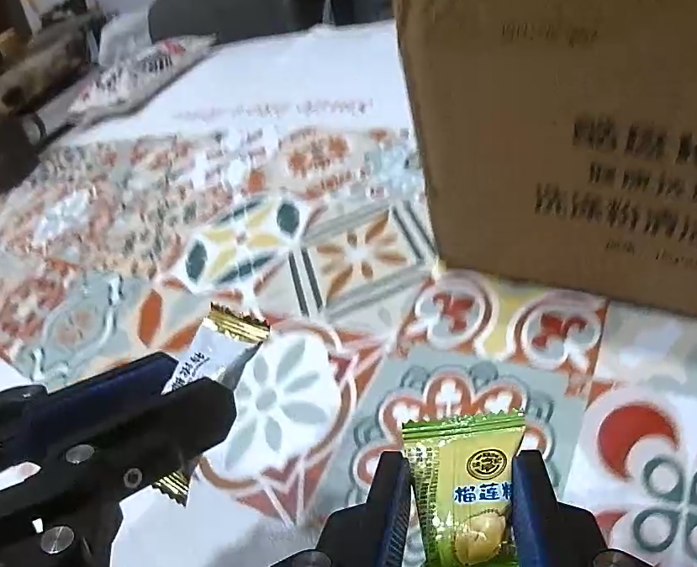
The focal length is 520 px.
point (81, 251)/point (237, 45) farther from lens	point (237, 45)
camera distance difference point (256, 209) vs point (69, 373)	6.2 centimeters
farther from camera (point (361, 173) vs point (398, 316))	point (361, 173)
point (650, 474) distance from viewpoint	15.4 centimeters
